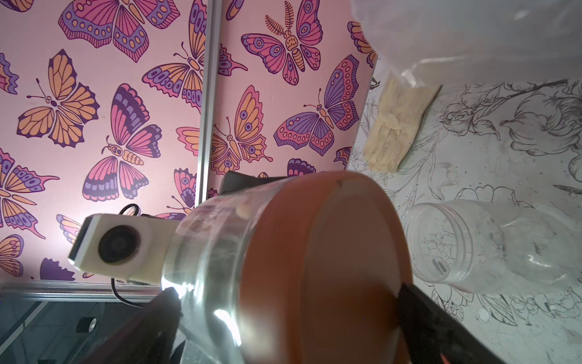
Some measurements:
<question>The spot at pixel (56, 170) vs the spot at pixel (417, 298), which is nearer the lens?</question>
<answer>The spot at pixel (417, 298)</answer>
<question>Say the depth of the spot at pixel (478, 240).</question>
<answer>173 mm</answer>
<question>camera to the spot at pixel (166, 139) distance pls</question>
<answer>582 mm</answer>
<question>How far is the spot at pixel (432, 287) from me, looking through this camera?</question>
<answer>331 mm</answer>
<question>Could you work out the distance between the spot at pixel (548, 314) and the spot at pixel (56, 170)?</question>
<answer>932 mm</answer>
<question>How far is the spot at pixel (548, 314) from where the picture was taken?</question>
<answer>211 mm</answer>
